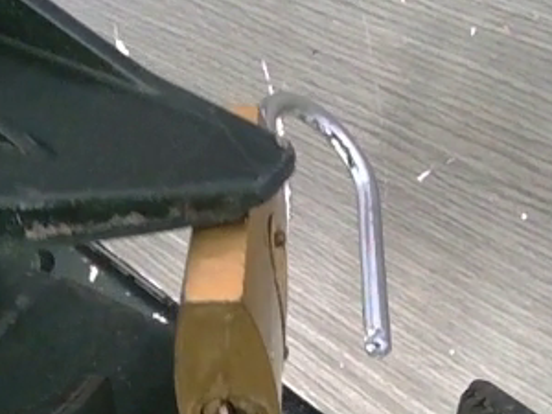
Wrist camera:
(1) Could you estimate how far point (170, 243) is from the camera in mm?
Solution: 410
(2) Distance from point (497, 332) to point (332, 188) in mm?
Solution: 95
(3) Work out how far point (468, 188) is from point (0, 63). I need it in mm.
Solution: 215
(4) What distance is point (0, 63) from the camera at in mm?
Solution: 132
